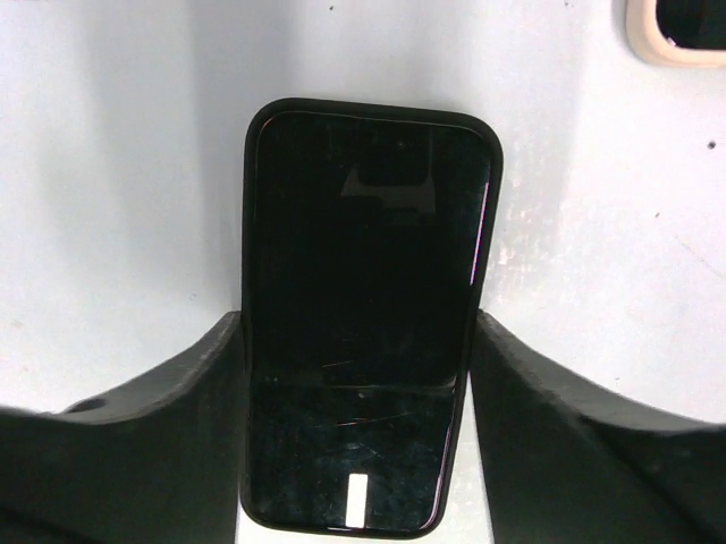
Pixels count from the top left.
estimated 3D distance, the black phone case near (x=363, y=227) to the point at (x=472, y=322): 4.8 cm
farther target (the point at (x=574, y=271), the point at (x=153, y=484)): the point at (x=574, y=271)
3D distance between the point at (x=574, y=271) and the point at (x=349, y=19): 11.3 cm
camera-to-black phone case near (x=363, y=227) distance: 14.1 cm
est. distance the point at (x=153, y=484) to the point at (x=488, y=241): 11.2 cm
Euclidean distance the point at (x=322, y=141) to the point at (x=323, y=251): 3.4 cm
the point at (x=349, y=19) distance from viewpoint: 13.7 cm
